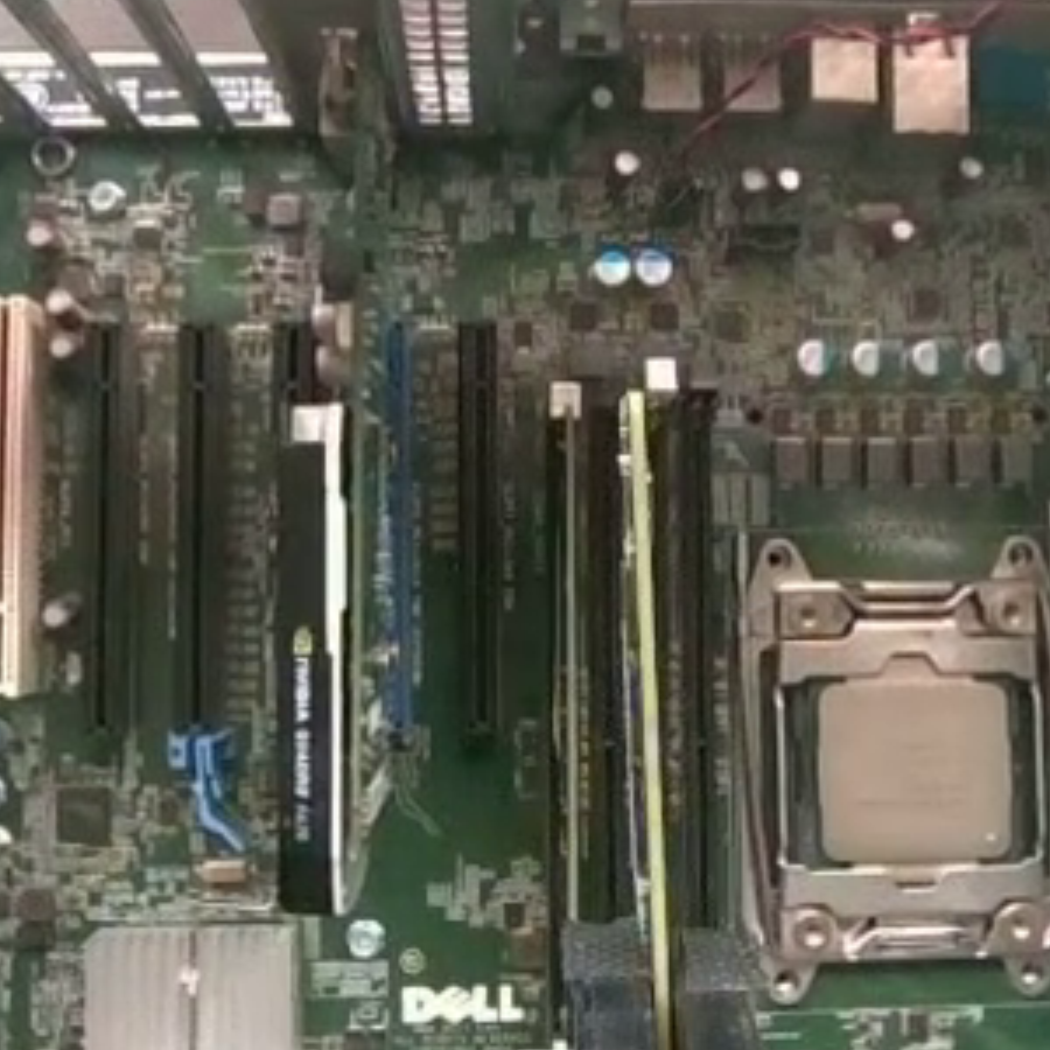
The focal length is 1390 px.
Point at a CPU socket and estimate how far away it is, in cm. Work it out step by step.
Location: (911, 827)
Edge pixels: (911, 586), (911, 957)
Size in pixels = 957 - 586 = 371 px
Real size ~ 8.2 cm
Depth = focal length * real size / size in pixels = 1390 * 8.2 / 371 = 30.7 cm
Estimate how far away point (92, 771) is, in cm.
30.3
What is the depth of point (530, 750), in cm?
30.9
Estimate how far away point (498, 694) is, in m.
0.30
